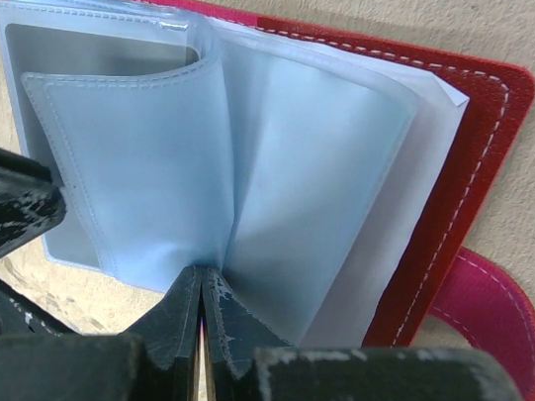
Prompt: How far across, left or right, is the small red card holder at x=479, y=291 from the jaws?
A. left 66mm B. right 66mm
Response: B.

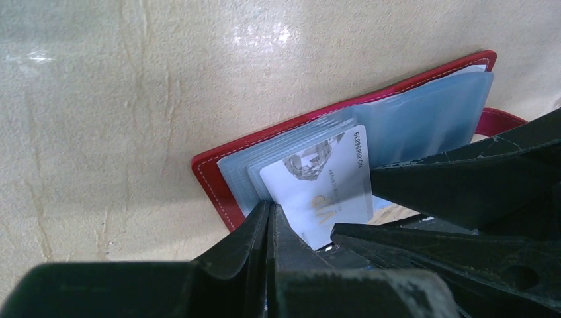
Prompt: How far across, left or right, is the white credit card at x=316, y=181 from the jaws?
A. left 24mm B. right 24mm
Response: B.

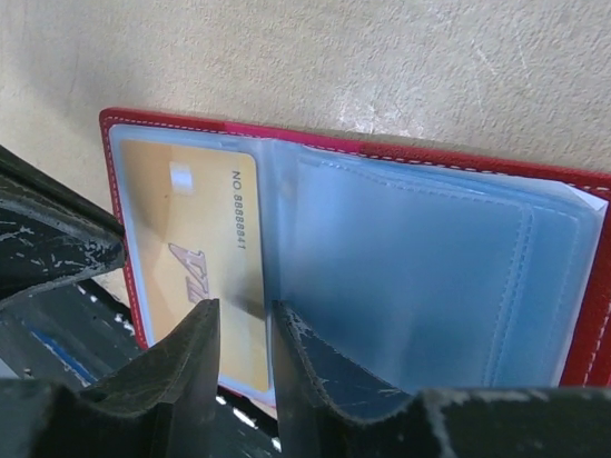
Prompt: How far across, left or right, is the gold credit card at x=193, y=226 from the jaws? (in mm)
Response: left 16mm

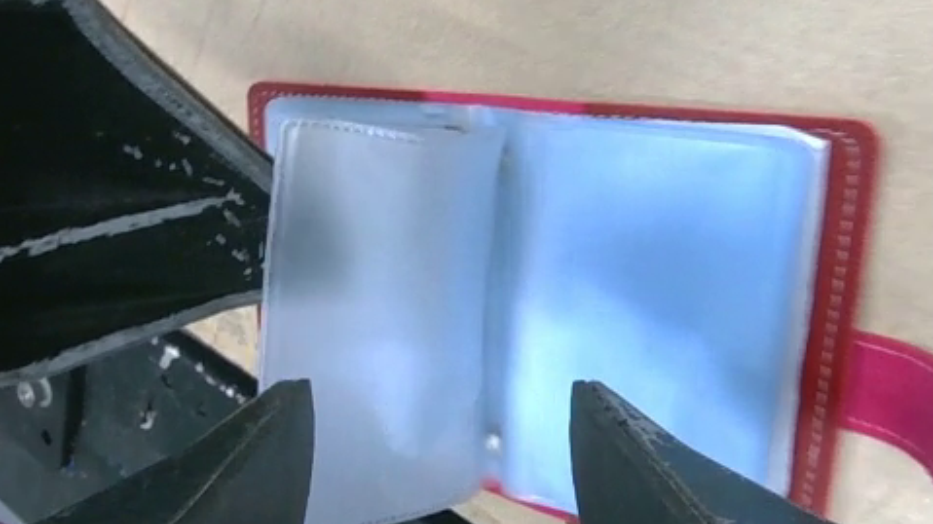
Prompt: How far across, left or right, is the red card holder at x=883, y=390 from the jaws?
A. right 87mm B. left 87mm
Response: A.

